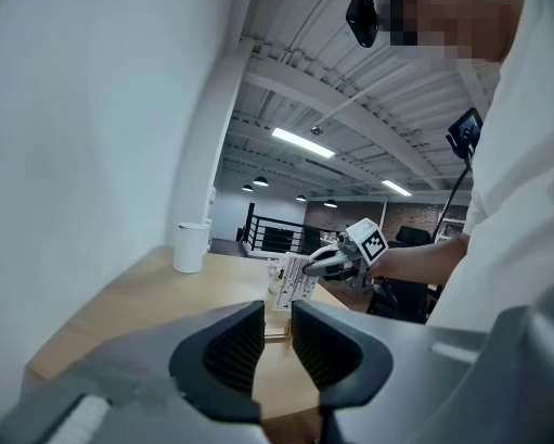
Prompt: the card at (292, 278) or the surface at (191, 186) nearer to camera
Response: The card at (292, 278) is the nearer one.

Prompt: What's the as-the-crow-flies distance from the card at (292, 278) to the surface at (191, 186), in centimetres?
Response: Somewhere around 118.3 centimetres.

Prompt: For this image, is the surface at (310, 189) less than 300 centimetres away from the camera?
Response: No

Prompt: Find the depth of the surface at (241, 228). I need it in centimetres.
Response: About 454.1 centimetres.

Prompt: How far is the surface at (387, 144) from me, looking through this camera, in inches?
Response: That's 85.6 inches.

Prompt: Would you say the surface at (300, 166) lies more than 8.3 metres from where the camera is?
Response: No

